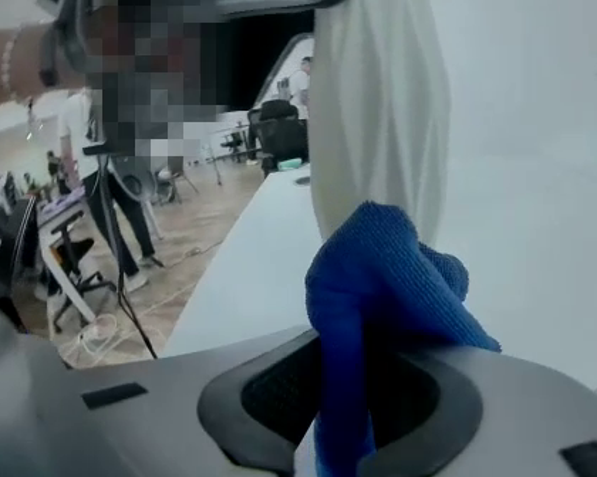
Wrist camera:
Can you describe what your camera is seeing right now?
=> My gripper is holding a blue cloth in front of a tall, ridged off-white object on a white table, with people, desks and chairs in a room behind.
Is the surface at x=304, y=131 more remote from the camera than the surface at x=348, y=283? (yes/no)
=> Yes
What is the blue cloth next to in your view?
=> The blue cloth is next to the ridged off-white object.
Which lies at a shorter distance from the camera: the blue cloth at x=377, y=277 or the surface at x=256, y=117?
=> The nearer one is the blue cloth at x=377, y=277.
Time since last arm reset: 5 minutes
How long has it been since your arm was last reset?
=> 5 minutes
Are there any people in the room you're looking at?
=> Yes, in the background.
